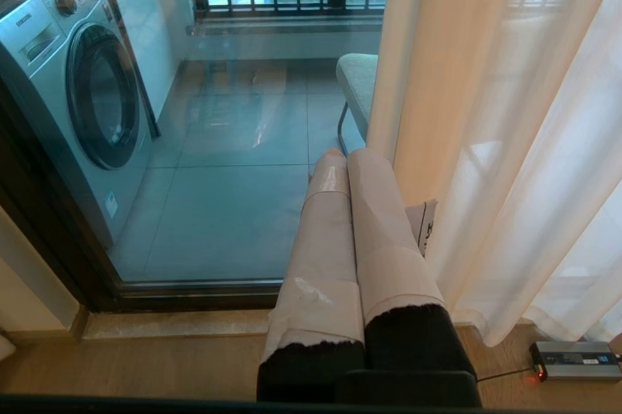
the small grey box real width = 4.1 inches
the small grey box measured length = 9.3 inches
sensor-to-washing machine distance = 31.1 inches
